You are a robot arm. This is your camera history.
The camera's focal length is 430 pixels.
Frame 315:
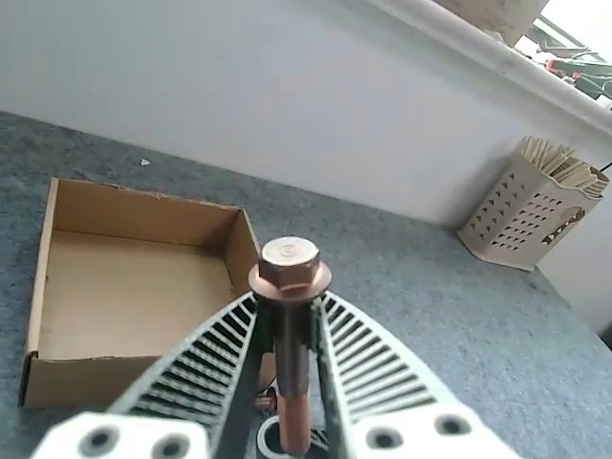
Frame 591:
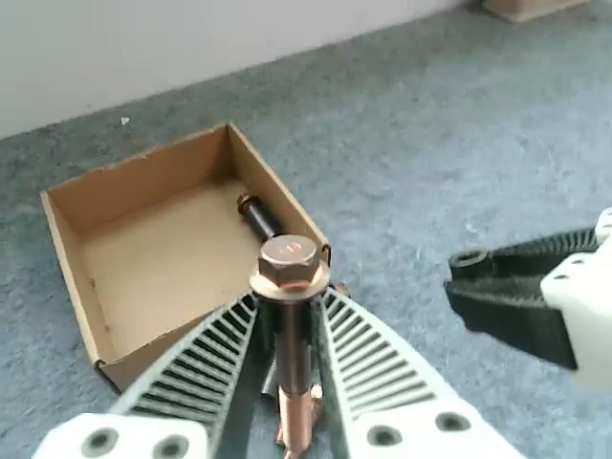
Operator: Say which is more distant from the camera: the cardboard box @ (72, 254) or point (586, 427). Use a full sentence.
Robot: Between the cardboard box @ (72, 254) and point (586, 427), the object deeper in the scene is the cardboard box @ (72, 254).
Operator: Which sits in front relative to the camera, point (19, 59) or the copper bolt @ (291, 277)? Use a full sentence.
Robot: Looking at point (19, 59) and the copper bolt @ (291, 277), what sits nearer the lens is the copper bolt @ (291, 277).
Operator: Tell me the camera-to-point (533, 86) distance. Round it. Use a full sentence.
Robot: In this image, the depth of point (533, 86) is roughly 0.48 m.
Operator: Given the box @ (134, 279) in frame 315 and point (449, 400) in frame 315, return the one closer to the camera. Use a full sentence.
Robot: Measured from the camera, the closer of the box @ (134, 279) in frame 315 and point (449, 400) in frame 315 is point (449, 400) in frame 315.
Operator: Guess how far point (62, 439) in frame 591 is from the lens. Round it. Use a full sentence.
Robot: The estimated depth of point (62, 439) in frame 591 from the camera is 0.07 m.
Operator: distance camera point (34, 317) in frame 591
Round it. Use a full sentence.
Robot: The estimated depth of point (34, 317) in frame 591 from the camera is 0.30 m.
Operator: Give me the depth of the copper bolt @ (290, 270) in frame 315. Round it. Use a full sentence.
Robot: Measured from the camera, the copper bolt @ (290, 270) in frame 315 is 0.11 m away.
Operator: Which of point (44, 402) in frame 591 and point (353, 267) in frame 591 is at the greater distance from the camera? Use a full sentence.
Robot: Between point (44, 402) in frame 591 and point (353, 267) in frame 591, the greater distance from the camera belongs to point (353, 267) in frame 591.
